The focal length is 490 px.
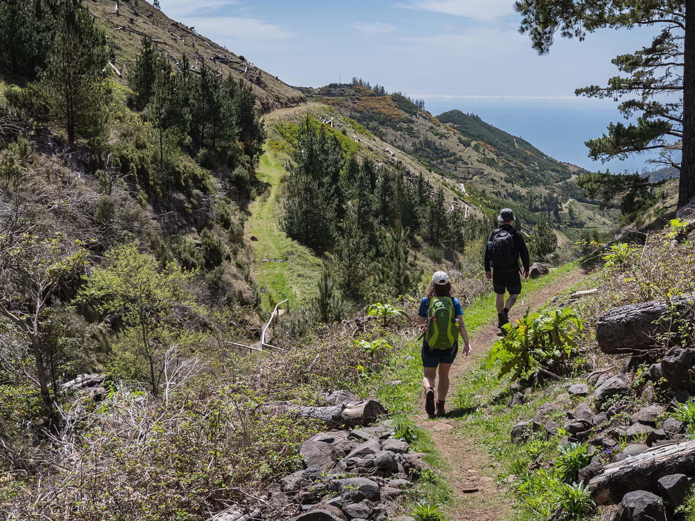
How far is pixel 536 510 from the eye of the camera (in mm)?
3503

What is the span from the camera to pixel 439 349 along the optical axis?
6.09 m

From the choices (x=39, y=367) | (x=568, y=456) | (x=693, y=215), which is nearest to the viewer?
(x=568, y=456)

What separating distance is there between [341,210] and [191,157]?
49.6 ft

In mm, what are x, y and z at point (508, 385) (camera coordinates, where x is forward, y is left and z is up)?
(6248, -2113, -1642)

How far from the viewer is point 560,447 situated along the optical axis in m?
3.70

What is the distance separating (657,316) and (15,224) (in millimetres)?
13819

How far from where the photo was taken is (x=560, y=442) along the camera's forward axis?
4106mm

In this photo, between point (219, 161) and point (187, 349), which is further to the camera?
point (219, 161)

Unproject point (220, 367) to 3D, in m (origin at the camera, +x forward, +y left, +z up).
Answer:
(13.69, 3.47, -2.95)

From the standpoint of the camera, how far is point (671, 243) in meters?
5.61

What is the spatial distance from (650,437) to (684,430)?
249 mm

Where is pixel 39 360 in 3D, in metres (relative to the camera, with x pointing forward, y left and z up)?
(11.21, 6.72, -2.19)

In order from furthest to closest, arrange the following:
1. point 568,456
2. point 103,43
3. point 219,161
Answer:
point 219,161, point 103,43, point 568,456

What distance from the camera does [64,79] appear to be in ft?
94.2

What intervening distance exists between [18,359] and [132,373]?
813cm

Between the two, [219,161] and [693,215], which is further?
[219,161]

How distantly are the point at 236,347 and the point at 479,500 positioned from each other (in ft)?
71.7

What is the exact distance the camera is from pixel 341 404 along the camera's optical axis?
6.50 m

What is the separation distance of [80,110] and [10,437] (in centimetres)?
2352

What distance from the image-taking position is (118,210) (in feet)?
92.6

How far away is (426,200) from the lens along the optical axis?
194 ft

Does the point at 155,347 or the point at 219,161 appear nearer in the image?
the point at 155,347
